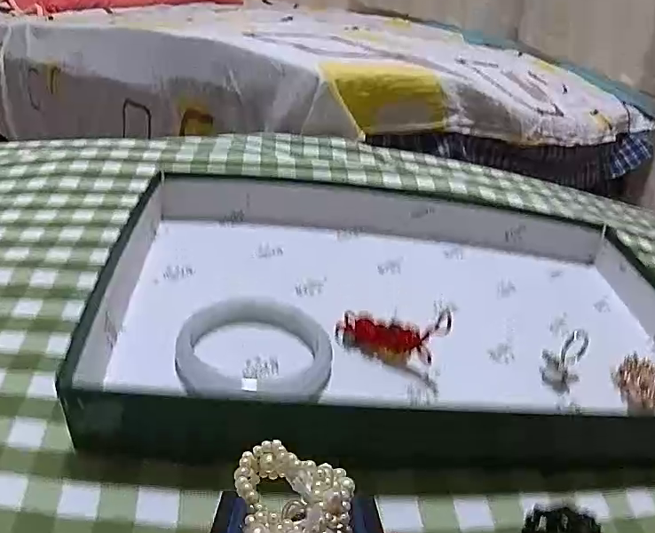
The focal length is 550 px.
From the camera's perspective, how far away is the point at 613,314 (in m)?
0.33

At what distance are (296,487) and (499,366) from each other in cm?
16.8

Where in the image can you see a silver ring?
[569, 355]

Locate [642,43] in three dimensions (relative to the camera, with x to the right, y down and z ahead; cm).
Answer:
(95.5, -73.2, 138.9)

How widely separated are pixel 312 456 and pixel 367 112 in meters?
0.53

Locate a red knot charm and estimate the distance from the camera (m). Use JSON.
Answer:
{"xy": [388, 336], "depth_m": 0.249}

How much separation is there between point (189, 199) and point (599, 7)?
1.68 metres

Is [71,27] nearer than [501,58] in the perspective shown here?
Yes

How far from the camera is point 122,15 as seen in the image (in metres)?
1.50

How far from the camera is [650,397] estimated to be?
244 millimetres

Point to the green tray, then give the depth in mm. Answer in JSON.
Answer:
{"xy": [370, 438], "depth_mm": 183}

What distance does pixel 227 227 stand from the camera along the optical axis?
13.72 inches

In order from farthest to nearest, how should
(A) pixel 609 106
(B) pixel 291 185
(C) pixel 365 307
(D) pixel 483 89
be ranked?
1. (A) pixel 609 106
2. (D) pixel 483 89
3. (B) pixel 291 185
4. (C) pixel 365 307

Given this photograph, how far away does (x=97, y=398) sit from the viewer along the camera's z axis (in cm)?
16.3

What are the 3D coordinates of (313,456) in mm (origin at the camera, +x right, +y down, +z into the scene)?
(-5, 67, 186)

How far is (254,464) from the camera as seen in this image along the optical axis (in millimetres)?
129

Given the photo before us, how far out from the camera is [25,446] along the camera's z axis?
0.18m

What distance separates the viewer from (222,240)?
332 mm

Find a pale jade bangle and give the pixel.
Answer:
(255,358)

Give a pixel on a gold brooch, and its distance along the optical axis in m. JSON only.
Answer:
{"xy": [650, 385], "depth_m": 0.248}

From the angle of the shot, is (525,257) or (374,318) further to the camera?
(525,257)

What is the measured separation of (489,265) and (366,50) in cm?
61.4

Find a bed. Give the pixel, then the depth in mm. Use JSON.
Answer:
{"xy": [299, 69], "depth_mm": 611}
